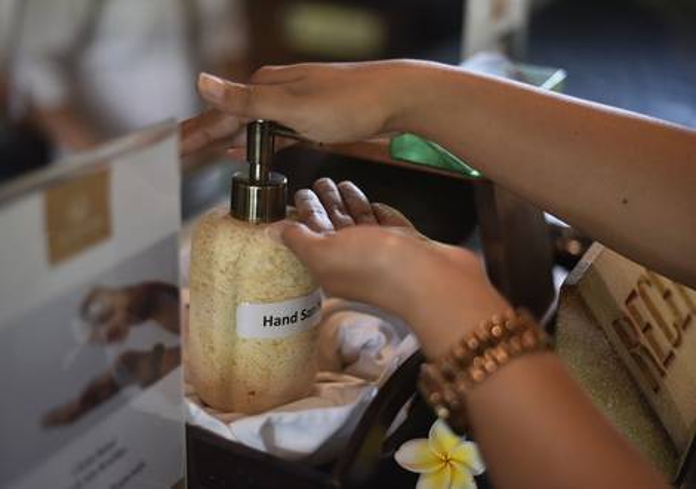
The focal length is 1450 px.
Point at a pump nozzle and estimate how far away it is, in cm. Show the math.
Position in the image: (259, 178)
Opposite edges: (256, 223), (264, 120)
Size in pixels = sqrt((264 - 256)^2 + (223 - 120)^2) = 103 px
Real size ≈ 6.4 cm
Distance = focal length * real size / size in pixels = 1450 * 6.4 / 103 = 90.1 cm
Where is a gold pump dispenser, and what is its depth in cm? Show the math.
Position in the image: (249, 295)
Opposite edges: (249, 411), (252, 123)
Size in pixels = sqrt((252 - 249)^2 + (411 - 123)^2) = 288 px
Real size ≈ 18.0 cm
Distance = focal length * real size / size in pixels = 1450 * 18.0 / 288 = 90.6 cm
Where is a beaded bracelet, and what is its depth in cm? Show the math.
Position in the image: (477, 362)
Opposite edges: (428, 402), (532, 317)
Size in pixels = sqrt((532 - 428)^2 + (402 - 317)^2) = 134 px
Real size ≈ 7.4 cm
Distance = focal length * real size / size in pixels = 1450 * 7.4 / 134 = 80.1 cm
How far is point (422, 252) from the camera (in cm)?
81.3
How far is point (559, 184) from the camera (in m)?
1.019
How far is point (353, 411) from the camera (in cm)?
91.5
